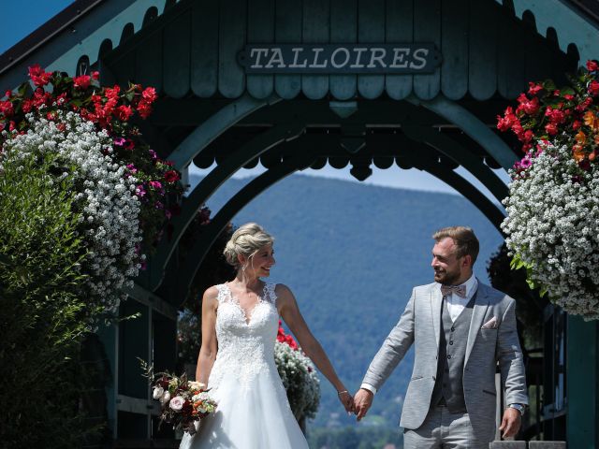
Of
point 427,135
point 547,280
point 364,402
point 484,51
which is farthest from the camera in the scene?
point 427,135

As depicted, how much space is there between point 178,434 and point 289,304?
37.7 ft

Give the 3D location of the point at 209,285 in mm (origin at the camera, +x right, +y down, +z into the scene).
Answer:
(-1137, 772, 26158)

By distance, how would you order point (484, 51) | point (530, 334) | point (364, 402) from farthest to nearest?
point (530, 334) > point (484, 51) > point (364, 402)

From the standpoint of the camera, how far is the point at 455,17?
1753cm

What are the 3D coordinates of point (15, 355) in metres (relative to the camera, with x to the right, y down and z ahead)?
(-1.60, 0.74, 11.70)

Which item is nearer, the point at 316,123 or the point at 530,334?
the point at 316,123

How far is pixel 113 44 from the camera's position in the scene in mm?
16075

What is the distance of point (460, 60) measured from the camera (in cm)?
1743

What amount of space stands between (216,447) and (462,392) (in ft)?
4.93

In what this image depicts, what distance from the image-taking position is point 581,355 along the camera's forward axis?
16.5 m

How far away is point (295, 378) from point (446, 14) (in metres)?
10.4

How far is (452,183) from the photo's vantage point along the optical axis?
24.4 metres

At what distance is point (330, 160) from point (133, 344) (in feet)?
15.4

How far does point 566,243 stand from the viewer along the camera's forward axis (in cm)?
1433

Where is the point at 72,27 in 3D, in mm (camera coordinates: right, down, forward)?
(-1760, -1528, 16113)

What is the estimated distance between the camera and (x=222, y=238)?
26.3 metres

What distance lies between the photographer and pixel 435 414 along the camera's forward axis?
11.5 m

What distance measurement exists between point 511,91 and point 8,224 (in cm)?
622

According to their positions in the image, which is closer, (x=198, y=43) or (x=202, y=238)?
(x=198, y=43)

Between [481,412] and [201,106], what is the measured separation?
8.39 m

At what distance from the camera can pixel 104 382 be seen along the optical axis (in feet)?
54.7

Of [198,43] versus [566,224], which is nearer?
[566,224]
